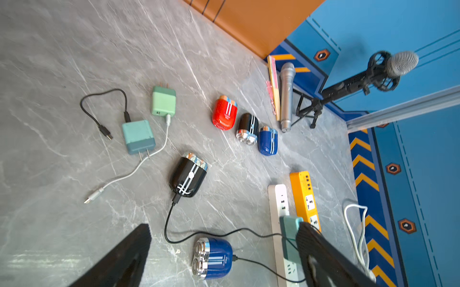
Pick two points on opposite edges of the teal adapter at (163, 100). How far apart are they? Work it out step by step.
True size ≈ 4.0 cm
Edge pixels: (152, 100), (175, 101)
Size in pixels = √((175 - 152)² + (101 - 100)²) = 23 px
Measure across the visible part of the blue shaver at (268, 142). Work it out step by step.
True size ≈ 7.1 cm
Edge pixels: (268, 126), (268, 155)
Size in pixels = 155 - 126 = 29 px
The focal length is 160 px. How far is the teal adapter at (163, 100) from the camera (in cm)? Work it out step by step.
Distance from the camera = focal length · true size / size in pixels = 160 · 4.0 / 23 = 27.8 cm
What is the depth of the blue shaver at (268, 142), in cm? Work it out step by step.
Distance from the camera = focal length · true size / size in pixels = 160 · 7.1 / 29 = 39.2 cm
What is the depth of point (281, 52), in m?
0.534
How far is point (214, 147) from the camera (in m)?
0.357
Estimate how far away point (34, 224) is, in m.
0.198
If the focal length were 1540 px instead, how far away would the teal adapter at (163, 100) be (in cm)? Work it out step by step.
Distance from the camera = focal length · true size / size in pixels = 1540 · 4.0 / 23 = 267.8 cm
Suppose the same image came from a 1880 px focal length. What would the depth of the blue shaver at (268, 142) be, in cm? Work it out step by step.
Distance from the camera = focal length · true size / size in pixels = 1880 · 7.1 / 29 = 460.3 cm
